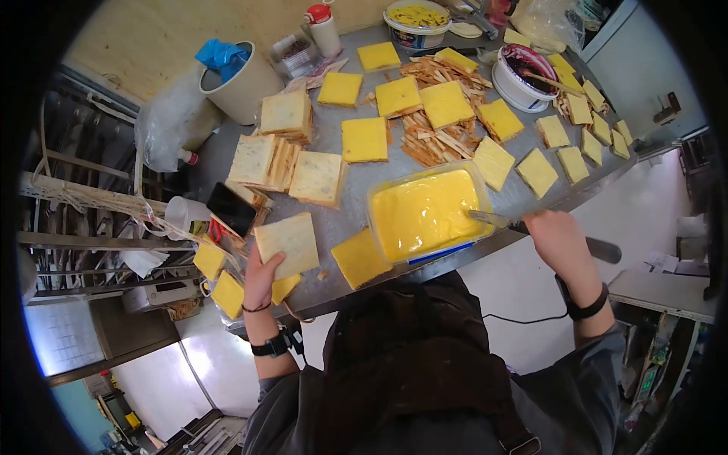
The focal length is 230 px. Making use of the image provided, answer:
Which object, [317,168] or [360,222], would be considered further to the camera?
[360,222]

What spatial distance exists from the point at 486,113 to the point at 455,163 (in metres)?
0.206

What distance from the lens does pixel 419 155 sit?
1.752 feet

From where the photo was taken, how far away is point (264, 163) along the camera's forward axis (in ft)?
1.429

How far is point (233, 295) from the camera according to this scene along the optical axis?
531 mm

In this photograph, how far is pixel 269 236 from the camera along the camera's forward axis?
1.257 feet

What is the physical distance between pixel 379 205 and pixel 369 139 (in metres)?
0.159

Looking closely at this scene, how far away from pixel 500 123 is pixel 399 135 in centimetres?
27.2

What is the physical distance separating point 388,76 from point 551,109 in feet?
1.793

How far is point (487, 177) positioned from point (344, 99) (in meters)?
0.415

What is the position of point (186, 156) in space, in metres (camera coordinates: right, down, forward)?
(-0.590, -0.251, 0.544)

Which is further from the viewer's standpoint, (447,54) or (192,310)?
(192,310)

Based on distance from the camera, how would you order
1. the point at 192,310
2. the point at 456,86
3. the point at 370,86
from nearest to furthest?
the point at 456,86, the point at 370,86, the point at 192,310

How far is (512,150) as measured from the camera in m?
0.513

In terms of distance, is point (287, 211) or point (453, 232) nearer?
point (453, 232)

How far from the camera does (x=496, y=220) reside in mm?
392

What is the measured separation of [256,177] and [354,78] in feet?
1.236

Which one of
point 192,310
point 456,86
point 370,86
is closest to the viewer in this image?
point 456,86

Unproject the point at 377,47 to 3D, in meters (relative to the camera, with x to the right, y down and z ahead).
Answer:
(0.021, -0.553, 0.526)

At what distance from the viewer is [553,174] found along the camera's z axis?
473 mm

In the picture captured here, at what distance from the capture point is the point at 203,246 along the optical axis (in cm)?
54.1

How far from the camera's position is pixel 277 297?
52.6 centimetres

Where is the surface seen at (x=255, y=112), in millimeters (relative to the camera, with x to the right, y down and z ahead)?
(-304, -322, 502)
